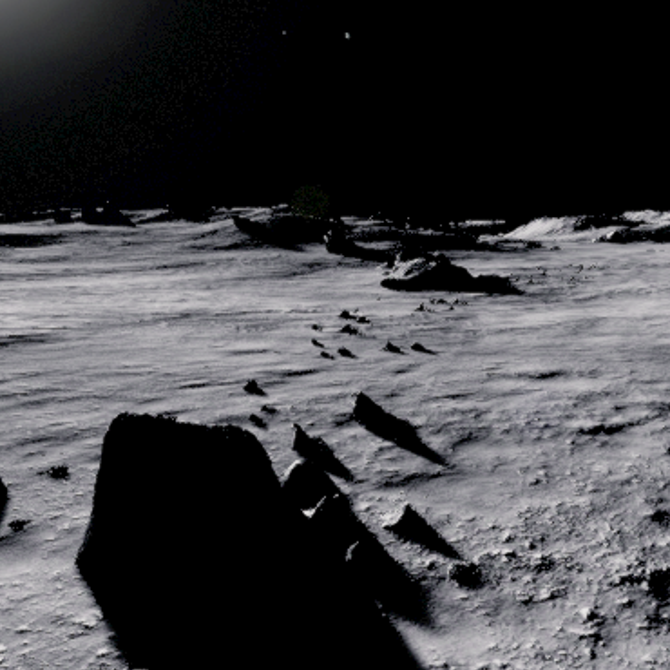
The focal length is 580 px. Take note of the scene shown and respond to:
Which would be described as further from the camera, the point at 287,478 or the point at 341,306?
the point at 341,306

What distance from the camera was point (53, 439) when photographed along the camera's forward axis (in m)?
9.57

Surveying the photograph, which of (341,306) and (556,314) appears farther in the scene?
(341,306)

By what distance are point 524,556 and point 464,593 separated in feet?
2.75

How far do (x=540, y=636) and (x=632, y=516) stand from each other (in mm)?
2405

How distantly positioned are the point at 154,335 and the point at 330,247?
51.6m

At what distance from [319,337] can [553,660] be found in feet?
46.8

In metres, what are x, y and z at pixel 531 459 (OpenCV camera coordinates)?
(2.71, 1.68, 7.77)

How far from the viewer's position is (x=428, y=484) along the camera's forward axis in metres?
7.17

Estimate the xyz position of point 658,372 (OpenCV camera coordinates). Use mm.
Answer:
(7221, 824, 12182)

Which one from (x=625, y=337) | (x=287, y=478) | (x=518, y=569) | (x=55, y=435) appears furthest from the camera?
(x=625, y=337)

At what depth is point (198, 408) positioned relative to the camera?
10927mm

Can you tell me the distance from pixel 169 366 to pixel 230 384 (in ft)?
8.77

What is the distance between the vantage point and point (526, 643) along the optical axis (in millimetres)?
4252

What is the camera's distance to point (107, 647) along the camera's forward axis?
460 cm

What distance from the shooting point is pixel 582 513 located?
6.18m

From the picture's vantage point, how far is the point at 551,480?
23.1ft

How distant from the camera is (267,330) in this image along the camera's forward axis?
65.0 ft

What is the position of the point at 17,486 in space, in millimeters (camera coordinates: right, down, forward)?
(-3797, 1801, 7793)

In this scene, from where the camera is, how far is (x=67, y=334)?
1993cm

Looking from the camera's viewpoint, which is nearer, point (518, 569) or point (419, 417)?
point (518, 569)

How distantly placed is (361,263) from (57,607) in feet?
182

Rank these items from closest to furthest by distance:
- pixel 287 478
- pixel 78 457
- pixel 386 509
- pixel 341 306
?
pixel 386 509 < pixel 287 478 < pixel 78 457 < pixel 341 306
